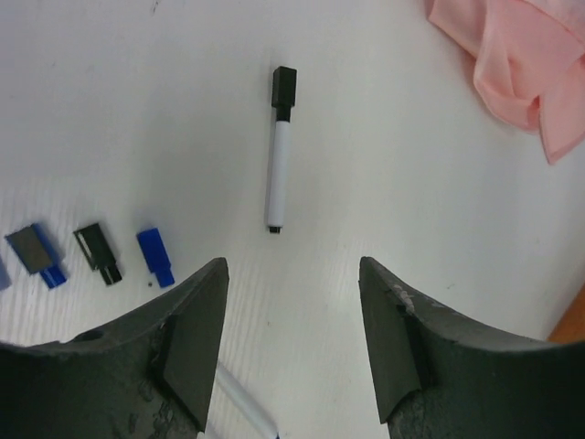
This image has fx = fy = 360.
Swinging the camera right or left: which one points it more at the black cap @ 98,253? left
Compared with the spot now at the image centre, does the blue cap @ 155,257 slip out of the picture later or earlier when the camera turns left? later
